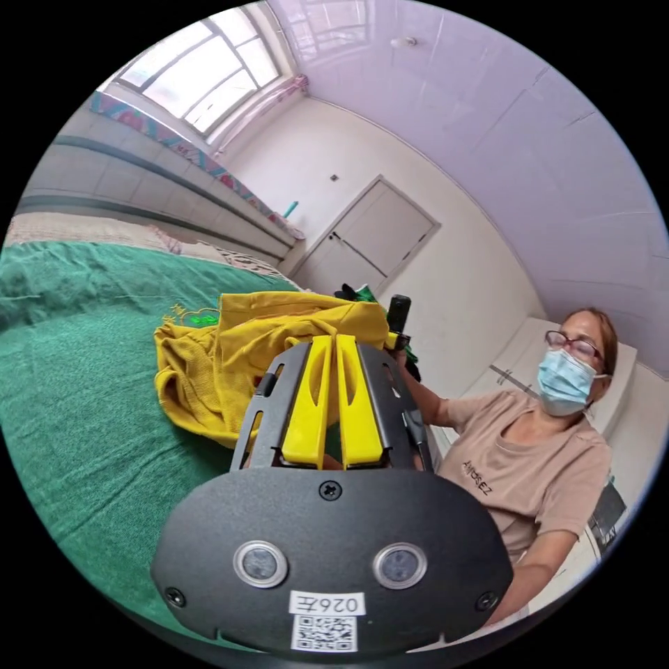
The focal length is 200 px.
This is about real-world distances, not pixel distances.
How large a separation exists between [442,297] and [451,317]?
38.5 centimetres

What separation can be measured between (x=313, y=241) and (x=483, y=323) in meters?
3.253

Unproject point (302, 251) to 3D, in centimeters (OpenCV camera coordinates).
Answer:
(-58.1, -146.0, 299.9)

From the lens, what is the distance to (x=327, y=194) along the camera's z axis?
2754 mm

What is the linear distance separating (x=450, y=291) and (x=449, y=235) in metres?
0.953

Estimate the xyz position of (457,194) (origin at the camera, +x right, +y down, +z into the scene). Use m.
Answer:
(2.103, -2.540, 2.470)

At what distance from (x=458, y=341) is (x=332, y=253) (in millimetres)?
2602

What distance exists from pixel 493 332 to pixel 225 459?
405.2 cm

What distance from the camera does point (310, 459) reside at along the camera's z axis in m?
0.062

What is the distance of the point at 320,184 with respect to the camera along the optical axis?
2.716 m

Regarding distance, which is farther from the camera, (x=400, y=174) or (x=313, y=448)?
(x=400, y=174)

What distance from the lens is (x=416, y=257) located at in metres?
2.842

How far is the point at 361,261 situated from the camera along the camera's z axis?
296.0cm

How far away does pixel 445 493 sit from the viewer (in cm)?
4.2

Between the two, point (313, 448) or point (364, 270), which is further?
point (364, 270)

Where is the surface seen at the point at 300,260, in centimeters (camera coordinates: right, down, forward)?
(-61.6, -131.2, 303.4)

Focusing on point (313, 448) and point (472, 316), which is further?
point (472, 316)

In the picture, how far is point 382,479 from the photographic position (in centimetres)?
4.8

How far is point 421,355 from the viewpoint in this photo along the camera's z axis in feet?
10.170

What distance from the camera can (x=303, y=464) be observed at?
0.062m

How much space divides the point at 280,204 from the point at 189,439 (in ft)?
12.164
